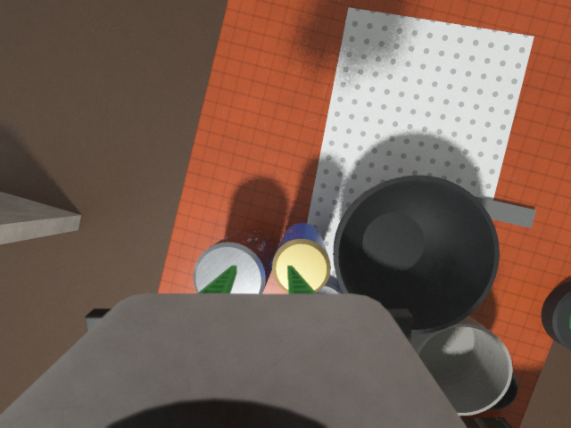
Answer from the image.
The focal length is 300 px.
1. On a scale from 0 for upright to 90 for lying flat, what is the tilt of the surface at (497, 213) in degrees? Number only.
90
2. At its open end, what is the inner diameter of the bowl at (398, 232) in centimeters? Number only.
15.8
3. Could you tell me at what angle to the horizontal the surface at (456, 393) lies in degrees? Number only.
89
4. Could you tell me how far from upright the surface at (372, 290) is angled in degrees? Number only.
38
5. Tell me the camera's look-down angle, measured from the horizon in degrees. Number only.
84
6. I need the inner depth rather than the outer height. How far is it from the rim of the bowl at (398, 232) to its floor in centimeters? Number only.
7.8
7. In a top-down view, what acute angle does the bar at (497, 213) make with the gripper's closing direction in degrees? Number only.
12
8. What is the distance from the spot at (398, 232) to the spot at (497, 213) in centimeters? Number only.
12.3
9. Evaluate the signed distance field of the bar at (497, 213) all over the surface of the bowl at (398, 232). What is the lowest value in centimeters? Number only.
3.9
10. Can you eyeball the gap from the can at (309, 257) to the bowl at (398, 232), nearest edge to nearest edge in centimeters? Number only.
0.7
